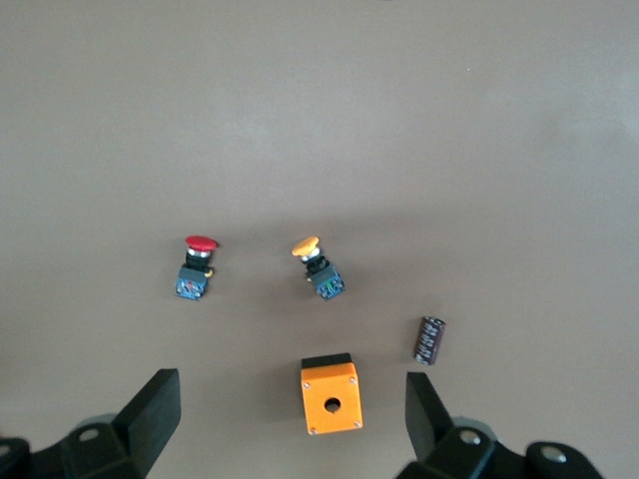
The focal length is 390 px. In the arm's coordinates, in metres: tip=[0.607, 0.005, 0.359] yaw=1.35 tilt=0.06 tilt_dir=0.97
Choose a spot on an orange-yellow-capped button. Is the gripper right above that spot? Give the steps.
Orange-yellow-capped button: at (307, 244)
Where the gripper would land: (297, 251)
Error right in the picture ≈ 0.012 m
Error up in the picture ≈ 0.009 m
Picture right, in the arm's axes = (cos(yaw), sin(yaw)) = (cos(1.35), sin(1.35)) = (0.219, 0.976)
Picture up, in the arm's axes = (-sin(yaw), cos(yaw)) = (-0.976, 0.219)
Move = error right × picture right + error up × picture up = 0.012 × (0.219, 0.976) + 0.009 × (-0.976, 0.219) = (-0.006, 0.014) m
New position = tip + move = (0.607, 0.005) + (-0.006, 0.014) = (0.601, 0.019) m
Distance to move = √((-0.006)² + 0.014²) = 0.015 m
Lined up (within 0.02 m)? 0.015 < 0.02, so yes
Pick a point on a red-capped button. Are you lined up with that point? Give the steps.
Red-capped button: at (201, 243)
Where the gripper would land: (297, 251)
Error right in the picture ≈ -0.122 m
Error up in the picture ≈ 0.013 m
Picture right, in the arm's axes = (cos(yaw), sin(yaw)) = (cos(1.35), sin(1.35)) = (0.219, 0.976)
Picture up, in the arm's axes = (-sin(yaw), cos(yaw)) = (-0.976, 0.219)
Move = error right × picture right + error up × picture up = -0.122 × (0.219, 0.976) + 0.013 × (-0.976, 0.219) = (-0.039, -0.116) m
New position = tip + move = (0.607, 0.005) + (-0.039, -0.116) = (0.568, -0.111) m
Distance to move = √((-0.039)² + (-0.116)²) = 0.122 m
Lined up (within 0.02 m)? 0.122 ≥ 0.02, so no
